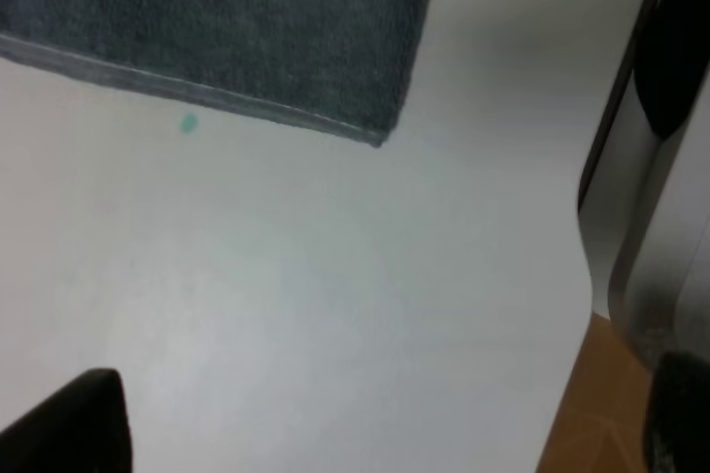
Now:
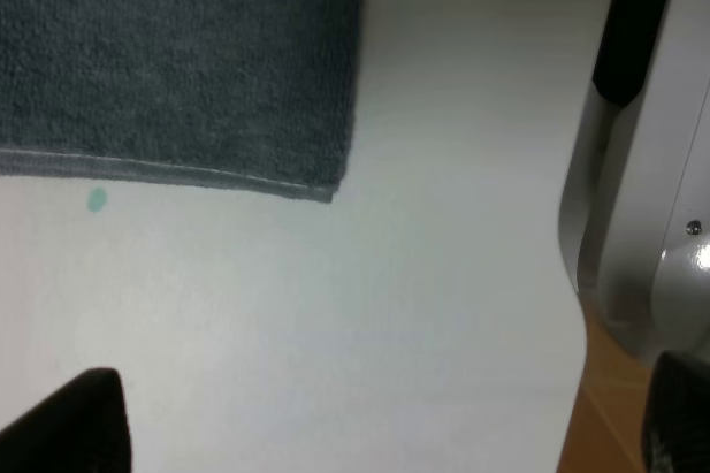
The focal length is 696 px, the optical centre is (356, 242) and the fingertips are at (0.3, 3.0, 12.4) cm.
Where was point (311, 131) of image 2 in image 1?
[371, 81]
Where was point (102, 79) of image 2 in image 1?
[209, 21]
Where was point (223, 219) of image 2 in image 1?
[290, 153]
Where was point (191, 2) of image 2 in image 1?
out of view
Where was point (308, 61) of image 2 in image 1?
[377, 23]
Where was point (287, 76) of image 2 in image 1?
[357, 34]
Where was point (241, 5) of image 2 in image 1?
out of view
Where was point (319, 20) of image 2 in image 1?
out of view
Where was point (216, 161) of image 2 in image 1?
[290, 99]
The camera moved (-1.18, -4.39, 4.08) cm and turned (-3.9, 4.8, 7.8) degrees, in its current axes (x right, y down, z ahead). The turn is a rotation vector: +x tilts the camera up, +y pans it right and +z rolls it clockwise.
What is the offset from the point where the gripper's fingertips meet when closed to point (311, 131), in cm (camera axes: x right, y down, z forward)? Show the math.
Same point in image 1: (371, 81)
Lens distortion: small
With the camera's turn undone = (371, 81) rotated by (3.9, -4.8, -7.8) degrees = (287, 33)
Disparity in y = 33 − 131 = -98 px
Pixels from centre = 33 − 242 = -209 px
Depth = (focal length × move down − pixels from centre × move ahead) ÷ disparity = (696 × (-4.39) − (-209) × 4.08) ÷ (-98) = (-3055.44 − (-852.72)) ÷ (-98) = -2202.72 ÷ (-98) = 22.5 cm
Right of the camera = (x − centre x) × depth ÷ focal length = (311 − 356) × 22.5 ÷ 696 = -1.5 cm
Down from the camera = (y − centre y) × depth ÷ focal length = (131 − 242) × 22.5 ÷ 696 = -3.6 cm
From the fingertips = (right, down, depth) − fingertips = (-1.5, -3.6, 22.5) − (0.3, 3.0, 12.4) = (-1.8, -6.6, 10.1) cm
Between the fingers? no
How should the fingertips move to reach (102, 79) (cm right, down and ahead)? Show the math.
Same point in image 1: (209, 21)
Lens distortion: small
With the camera's turn undone = (209, 21) rotated by (3.9, -4.8, -7.8) degrees = (109, -11)
Disparity in y = -11 − 79 = -90 px
Pixels from centre = -11 − 242 = -253 px
Depth = (focal length × move down − pixels from centre × move ahead) ÷ disparity = (696 × (-4.39) − (-253) × 4.08) ÷ (-90) = (-3055.44 − (-1032.24)) ÷ (-90) = -2023.2 ÷ (-90) = 22.5 cm
Right of the camera ≈ -8.1 cm
Down from the camera ≈ -5.2 cm
From the fingertips = (right, down, depth) − fingertips = (-8.1, -5.2, 22.5) − (0.3, 3.0, 12.4) = (-8.4, -8.2, 10.1) cm
Between the fingers? no
